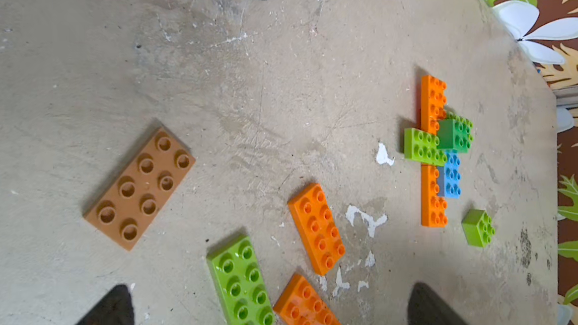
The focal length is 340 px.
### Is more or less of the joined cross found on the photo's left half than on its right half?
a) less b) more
a) less

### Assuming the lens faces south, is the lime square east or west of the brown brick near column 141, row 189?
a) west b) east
a) west

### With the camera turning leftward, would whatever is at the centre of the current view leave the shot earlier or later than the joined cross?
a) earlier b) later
b) later

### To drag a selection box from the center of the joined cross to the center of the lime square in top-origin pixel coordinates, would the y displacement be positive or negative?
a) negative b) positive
b) positive

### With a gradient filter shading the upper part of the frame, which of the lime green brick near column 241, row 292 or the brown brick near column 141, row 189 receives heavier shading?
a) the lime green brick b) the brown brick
b) the brown brick

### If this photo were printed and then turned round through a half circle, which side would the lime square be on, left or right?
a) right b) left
b) left

